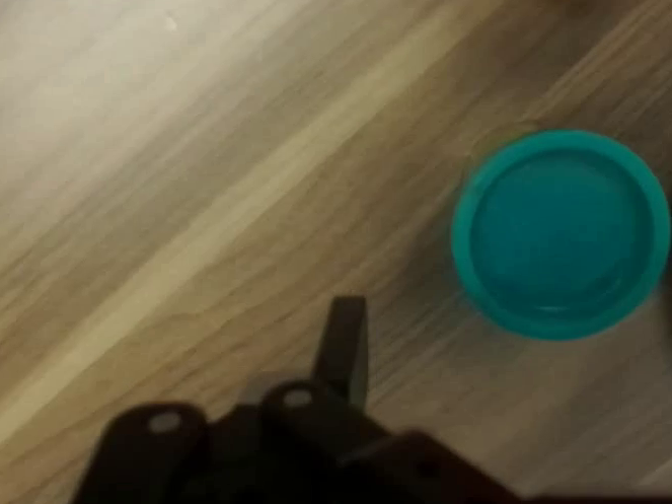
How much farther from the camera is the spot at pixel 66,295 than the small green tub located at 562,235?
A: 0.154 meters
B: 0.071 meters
B: 0.071 meters
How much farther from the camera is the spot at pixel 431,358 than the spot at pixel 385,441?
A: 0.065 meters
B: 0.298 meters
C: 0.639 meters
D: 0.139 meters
D: 0.139 meters
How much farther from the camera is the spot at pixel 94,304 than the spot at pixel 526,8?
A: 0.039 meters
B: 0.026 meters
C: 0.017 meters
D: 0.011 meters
A: 0.039 meters
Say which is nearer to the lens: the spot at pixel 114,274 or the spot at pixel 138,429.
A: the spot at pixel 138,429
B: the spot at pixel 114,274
A: the spot at pixel 138,429
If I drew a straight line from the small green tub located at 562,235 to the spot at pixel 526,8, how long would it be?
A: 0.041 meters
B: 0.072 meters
B: 0.072 meters
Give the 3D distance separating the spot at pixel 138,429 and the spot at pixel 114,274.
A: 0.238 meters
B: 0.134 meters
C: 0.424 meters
B: 0.134 meters
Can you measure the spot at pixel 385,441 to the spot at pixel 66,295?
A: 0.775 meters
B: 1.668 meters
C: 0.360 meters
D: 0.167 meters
D: 0.167 meters
